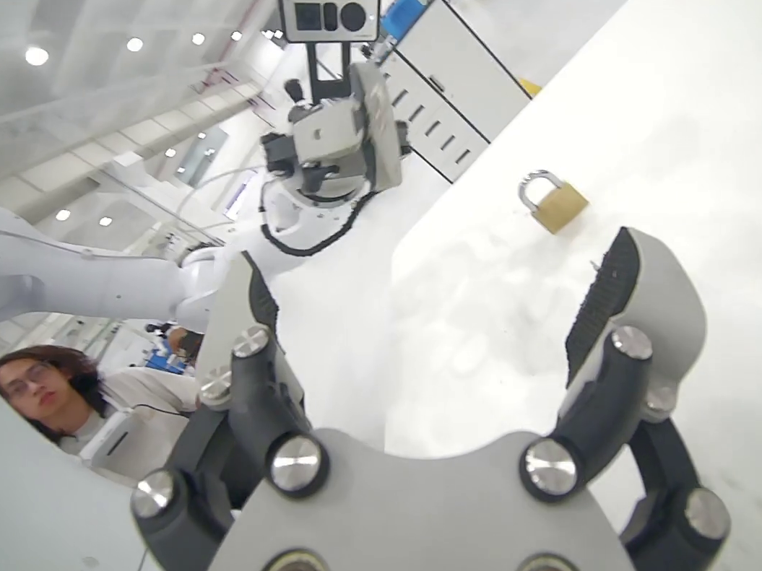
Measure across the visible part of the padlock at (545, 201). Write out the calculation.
Physical span ≈ 4.0 cm
Edges: (533, 214), (565, 182)
Apparent span = √((565 - 533)² + (214 - 182)²) = 45 px
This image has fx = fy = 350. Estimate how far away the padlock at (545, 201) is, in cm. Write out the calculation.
Depth = focal length × physical span / apparent span = 350 × 4.0 / 45 = 31.1 cm
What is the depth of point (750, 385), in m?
0.16
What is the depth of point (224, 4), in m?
4.98
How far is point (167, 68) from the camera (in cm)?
487.7
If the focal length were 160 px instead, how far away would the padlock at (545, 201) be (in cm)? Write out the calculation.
Depth = focal length × physical span / apparent span = 160 × 4.0 / 45 = 14.2 cm
